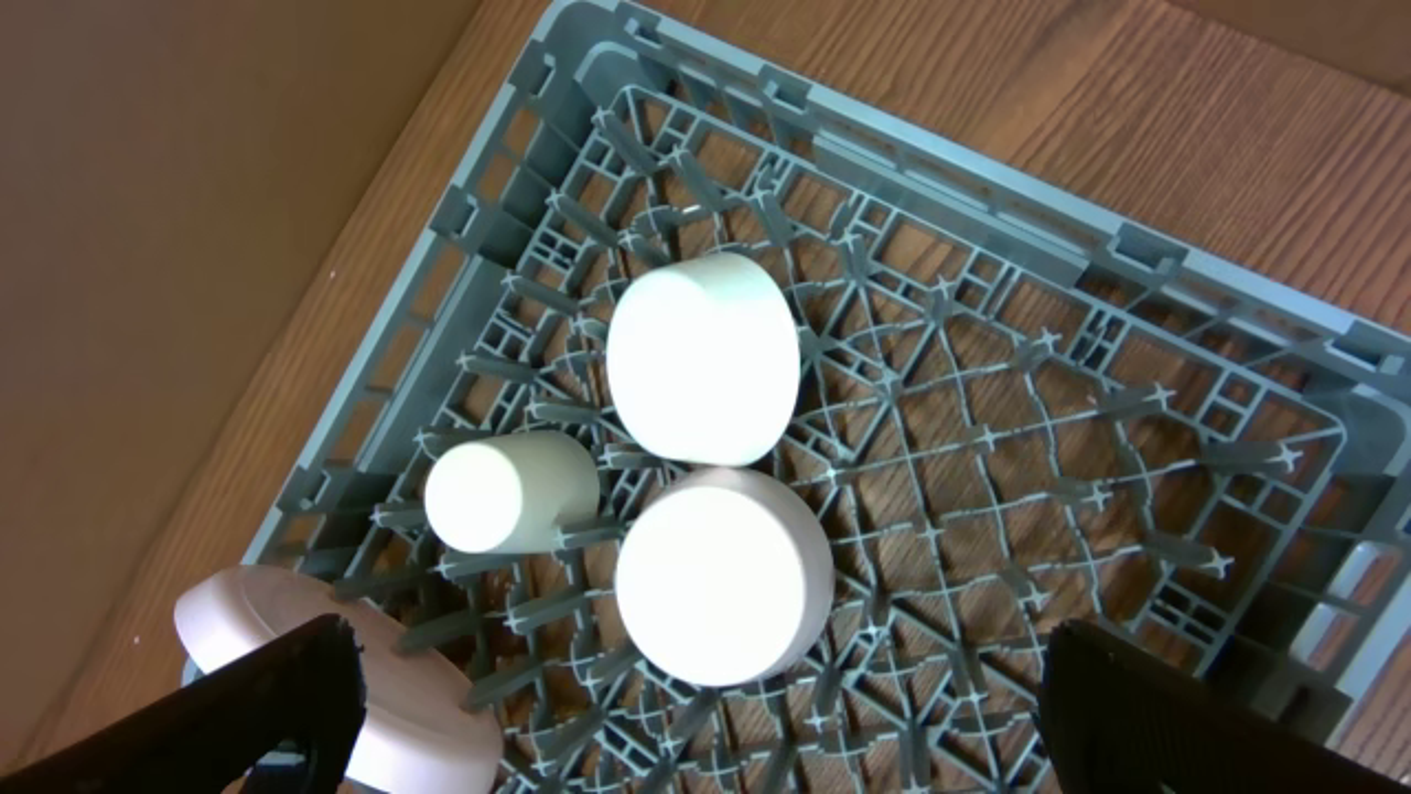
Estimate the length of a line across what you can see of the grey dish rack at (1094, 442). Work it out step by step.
Physical size ~ 49.2 cm
Edges: (377, 314), (1334, 728)
Size in the image = sqrt((1334 - 377)**2 + (728 - 314)**2) = 1043 px
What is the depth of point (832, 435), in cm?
42.6
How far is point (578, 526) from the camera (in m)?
0.416
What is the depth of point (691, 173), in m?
0.458
